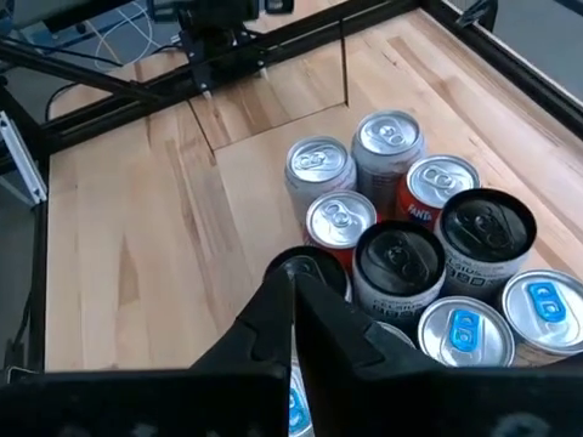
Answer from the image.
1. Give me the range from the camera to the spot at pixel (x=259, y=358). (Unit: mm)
61 mm
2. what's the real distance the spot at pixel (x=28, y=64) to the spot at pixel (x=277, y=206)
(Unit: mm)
447 mm
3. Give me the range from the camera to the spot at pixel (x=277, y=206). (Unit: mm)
482 mm
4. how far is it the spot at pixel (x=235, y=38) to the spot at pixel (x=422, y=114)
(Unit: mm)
341 mm
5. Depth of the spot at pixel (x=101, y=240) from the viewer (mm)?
554 mm
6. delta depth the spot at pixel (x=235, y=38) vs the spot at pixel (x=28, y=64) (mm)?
111 mm
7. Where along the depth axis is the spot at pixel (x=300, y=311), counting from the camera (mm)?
87 mm
